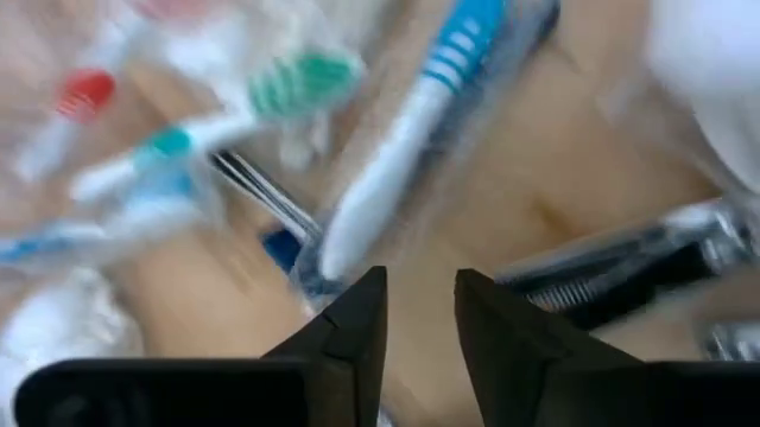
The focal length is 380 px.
gap between jaw tips and the white toothbrush @ (368, 206) in inches? -> 1.0
